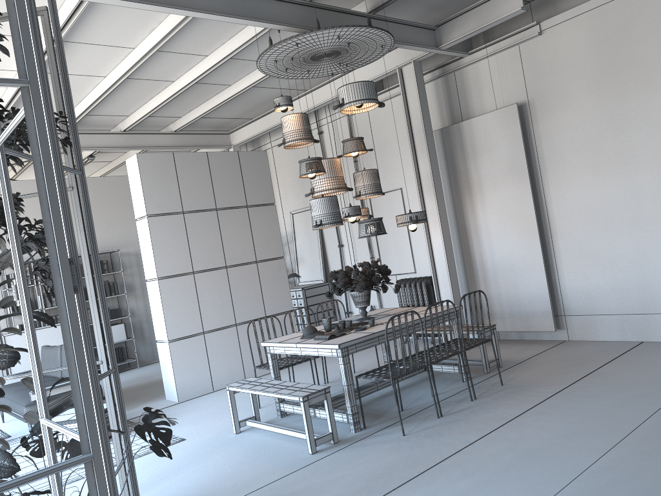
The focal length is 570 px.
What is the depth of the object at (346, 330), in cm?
561.8
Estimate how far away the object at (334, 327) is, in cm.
600.2
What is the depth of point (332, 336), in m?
5.390
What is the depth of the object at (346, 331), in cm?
571.0
